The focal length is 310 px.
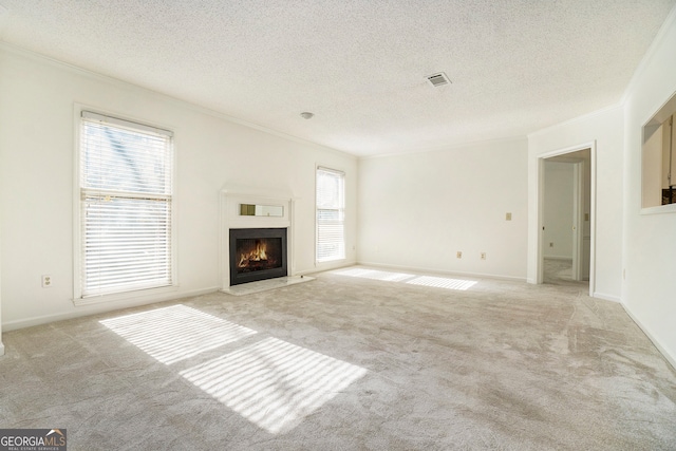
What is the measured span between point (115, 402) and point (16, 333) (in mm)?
1920

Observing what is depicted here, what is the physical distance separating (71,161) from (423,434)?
3.89 meters

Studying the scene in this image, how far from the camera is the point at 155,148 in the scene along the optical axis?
3756mm

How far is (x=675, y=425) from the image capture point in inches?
59.6

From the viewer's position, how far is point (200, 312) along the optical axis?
3395mm

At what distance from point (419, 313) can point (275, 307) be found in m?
1.65

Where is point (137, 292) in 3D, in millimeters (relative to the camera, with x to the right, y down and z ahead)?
(-2341, 778, 3586)

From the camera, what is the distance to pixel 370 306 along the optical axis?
12.0ft

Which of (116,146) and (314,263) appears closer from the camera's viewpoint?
(116,146)

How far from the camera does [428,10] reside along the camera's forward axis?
2.19m

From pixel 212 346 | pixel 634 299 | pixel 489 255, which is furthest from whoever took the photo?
pixel 489 255

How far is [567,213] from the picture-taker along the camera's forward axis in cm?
809

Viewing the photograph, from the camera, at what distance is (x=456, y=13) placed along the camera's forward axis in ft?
7.27

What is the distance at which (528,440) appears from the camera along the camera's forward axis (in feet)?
4.58

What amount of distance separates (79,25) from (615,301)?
20.7 ft

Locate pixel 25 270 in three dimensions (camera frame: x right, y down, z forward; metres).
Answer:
(-2.91, 0.42, 2.86)

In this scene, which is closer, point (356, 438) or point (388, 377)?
point (356, 438)

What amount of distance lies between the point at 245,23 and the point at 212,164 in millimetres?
2340

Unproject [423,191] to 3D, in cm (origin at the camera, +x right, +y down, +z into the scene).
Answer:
(177, -70, 637)

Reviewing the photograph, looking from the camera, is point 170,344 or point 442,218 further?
point 442,218

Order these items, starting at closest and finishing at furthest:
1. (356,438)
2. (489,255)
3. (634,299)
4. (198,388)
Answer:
(356,438) < (198,388) < (634,299) < (489,255)

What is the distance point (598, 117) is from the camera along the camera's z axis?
4.11 m

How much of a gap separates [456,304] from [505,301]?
2.29 ft
